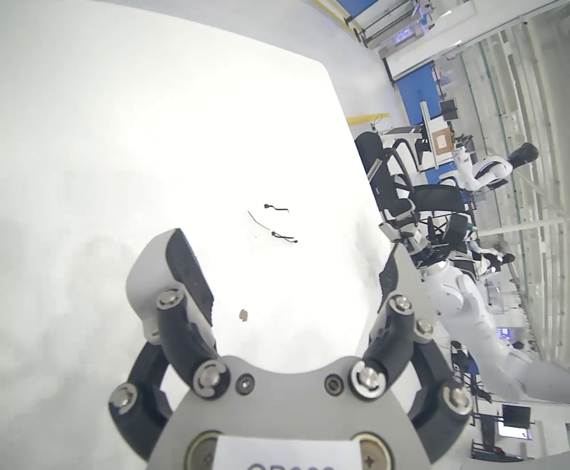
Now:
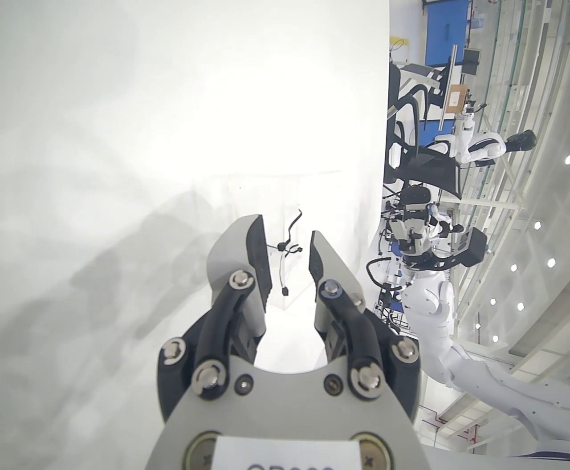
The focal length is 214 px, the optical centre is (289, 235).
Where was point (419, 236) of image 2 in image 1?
[411, 234]
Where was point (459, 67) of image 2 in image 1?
[441, 117]
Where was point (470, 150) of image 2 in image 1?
[476, 177]
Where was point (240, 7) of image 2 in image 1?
[235, 120]
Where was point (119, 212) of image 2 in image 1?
[193, 194]
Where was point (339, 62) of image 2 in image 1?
[300, 135]
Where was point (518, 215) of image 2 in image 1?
[567, 227]
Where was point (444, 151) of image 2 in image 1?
[452, 185]
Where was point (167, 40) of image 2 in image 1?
[208, 136]
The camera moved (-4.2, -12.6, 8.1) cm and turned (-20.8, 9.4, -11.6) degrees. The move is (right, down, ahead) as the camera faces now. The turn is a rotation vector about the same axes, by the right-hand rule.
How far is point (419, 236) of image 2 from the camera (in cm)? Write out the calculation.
Same point in image 1: (411, 234)
Lens distortion: small
Corrected for the turn = (411, 234) rotated by (20.8, -9.4, 11.6) degrees = (378, 178)
Shift in y = 178 - 236 = -58 px
Pixels from centre = 178 - 235 = -57 px
Depth = (focal length * move down - pixels from centre * move ahead) / shift = (214 * (-12.6) - (-57) * 8.1) / (-58) = (-2696.4 - (-461.7)) / (-58) = -2234.7 / (-58) = 38.5 cm
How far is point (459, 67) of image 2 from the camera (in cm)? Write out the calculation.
Same point in image 1: (441, 117)
Lens distortion: too large to triangulate
Estimated depth ~ 319.7 cm
